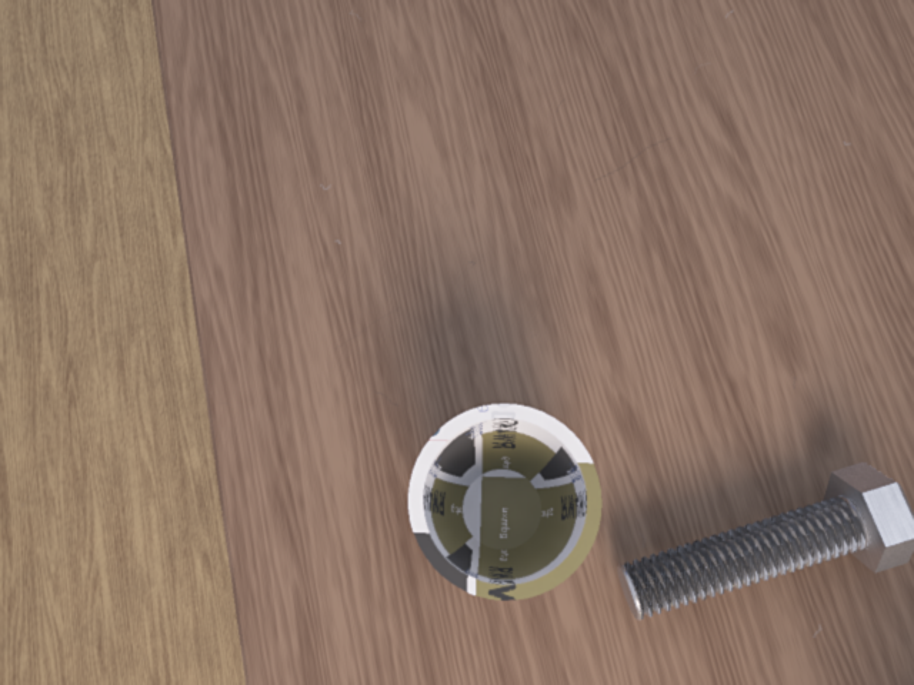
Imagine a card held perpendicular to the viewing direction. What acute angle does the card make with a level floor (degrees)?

15

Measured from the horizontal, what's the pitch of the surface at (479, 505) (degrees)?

0

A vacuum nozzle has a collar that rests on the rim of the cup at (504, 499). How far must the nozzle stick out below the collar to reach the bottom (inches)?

2

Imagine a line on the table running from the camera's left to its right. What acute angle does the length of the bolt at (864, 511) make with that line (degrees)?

17

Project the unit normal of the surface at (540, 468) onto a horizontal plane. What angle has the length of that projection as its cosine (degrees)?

18

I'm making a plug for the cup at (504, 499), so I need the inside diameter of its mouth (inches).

2

